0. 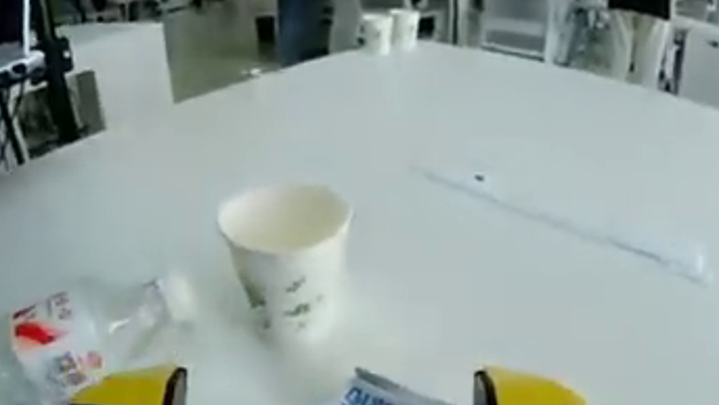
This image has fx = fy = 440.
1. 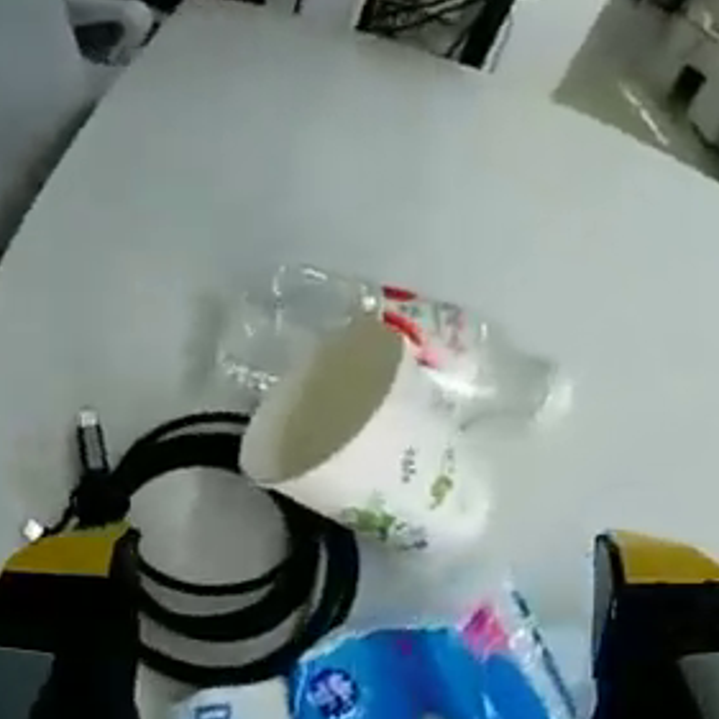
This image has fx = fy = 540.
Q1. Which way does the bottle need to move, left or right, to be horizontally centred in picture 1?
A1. left

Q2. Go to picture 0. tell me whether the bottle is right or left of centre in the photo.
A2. left

